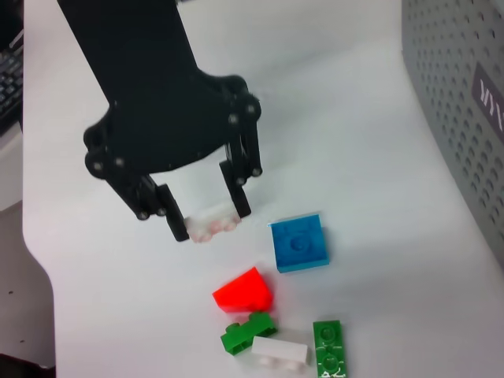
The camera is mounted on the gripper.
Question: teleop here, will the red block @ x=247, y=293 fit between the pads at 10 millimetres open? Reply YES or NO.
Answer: NO

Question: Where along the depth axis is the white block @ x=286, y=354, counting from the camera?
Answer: Depth: 26 centimetres.

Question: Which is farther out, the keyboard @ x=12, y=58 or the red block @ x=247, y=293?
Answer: I think the keyboard.

